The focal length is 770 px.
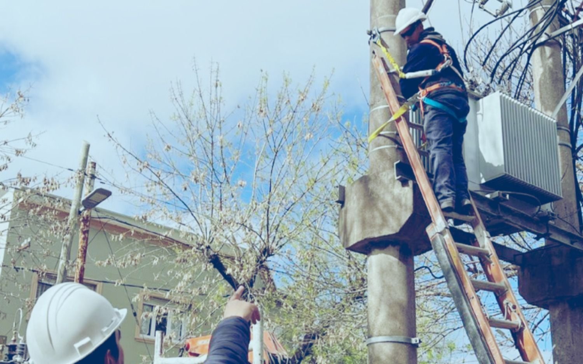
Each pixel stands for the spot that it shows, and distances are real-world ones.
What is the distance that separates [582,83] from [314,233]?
6.05 meters

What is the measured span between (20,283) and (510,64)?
12994mm

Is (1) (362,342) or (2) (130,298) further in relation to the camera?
(2) (130,298)

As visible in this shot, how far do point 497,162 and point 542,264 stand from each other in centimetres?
124

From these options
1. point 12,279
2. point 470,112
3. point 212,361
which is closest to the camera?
point 212,361

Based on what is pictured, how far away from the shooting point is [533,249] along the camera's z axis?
6.88m

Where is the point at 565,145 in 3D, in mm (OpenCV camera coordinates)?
(2617, -345, 7359)

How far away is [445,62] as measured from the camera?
5.81m

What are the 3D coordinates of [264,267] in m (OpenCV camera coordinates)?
(-0.45, 1.43, 12.97)

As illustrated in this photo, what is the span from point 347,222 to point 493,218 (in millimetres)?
1308

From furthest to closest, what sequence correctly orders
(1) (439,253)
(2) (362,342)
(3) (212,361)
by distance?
(2) (362,342), (1) (439,253), (3) (212,361)

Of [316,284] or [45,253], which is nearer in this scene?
[316,284]

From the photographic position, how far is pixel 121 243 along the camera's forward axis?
64.3 ft

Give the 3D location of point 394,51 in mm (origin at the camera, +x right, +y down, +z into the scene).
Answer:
(772, -983, 5789)

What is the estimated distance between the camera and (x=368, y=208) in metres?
5.46

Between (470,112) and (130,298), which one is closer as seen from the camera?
(470,112)

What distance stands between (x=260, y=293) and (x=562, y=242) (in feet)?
22.7

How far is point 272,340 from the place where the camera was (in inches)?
399

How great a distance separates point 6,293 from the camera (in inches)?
655

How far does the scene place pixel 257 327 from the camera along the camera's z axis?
243 inches

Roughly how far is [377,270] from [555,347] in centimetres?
238

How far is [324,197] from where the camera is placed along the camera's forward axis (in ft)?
44.5

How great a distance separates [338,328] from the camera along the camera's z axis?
41.2 feet
